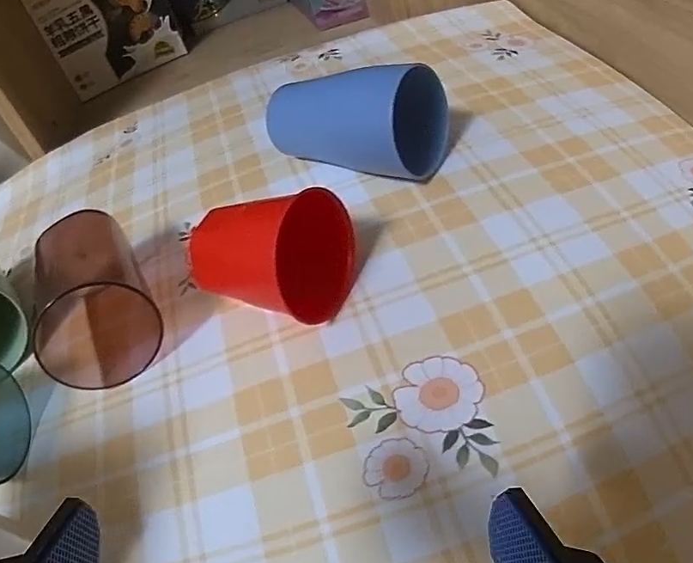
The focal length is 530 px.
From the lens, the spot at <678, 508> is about 16.5 cm away.
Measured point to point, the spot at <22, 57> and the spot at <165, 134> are 26.0 cm apart.
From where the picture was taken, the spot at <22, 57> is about 50.9 cm away.
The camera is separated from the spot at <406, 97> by 32.4 cm.
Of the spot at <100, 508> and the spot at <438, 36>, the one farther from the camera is the spot at <438, 36>.
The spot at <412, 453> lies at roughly 20.7 cm from the camera.
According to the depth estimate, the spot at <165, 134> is 45.9 cm from the camera.
